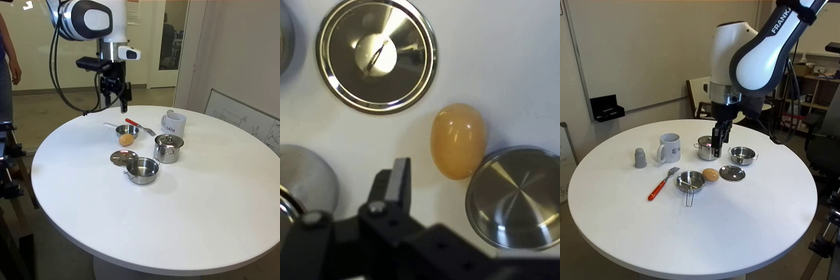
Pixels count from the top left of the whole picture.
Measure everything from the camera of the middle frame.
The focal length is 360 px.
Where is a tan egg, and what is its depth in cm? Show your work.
Pixel: (458, 141)
Edge pixels: (453, 179), (462, 104)
Span in pixels = √((462 − 453)² + (179 − 104)²) = 76 px
Actual span ≈ 6.0 cm
Depth = focal length × actual span / span in pixels = 360 × 6.0 / 76 = 28.4 cm
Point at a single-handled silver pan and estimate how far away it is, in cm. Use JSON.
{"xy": [525, 199], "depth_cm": 30.0}
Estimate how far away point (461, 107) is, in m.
0.283
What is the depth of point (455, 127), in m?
0.272
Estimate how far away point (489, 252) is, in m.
0.339
